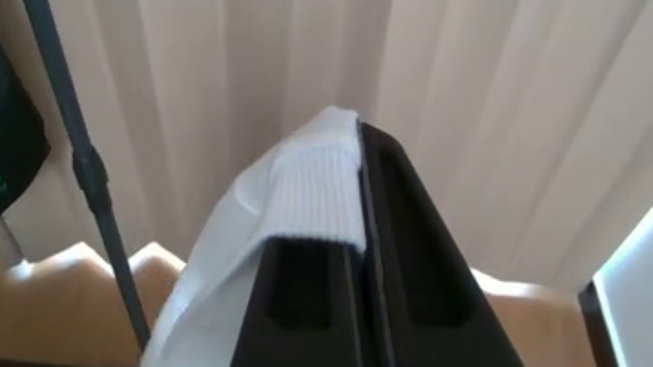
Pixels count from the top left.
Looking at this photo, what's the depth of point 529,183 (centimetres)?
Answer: 124.8
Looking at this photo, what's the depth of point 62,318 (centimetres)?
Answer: 140.4
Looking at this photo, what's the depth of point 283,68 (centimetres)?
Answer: 106.6
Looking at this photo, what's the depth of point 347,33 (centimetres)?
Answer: 100.7
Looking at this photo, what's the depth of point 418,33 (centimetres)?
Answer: 99.1
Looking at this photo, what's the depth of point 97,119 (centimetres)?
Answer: 117.4
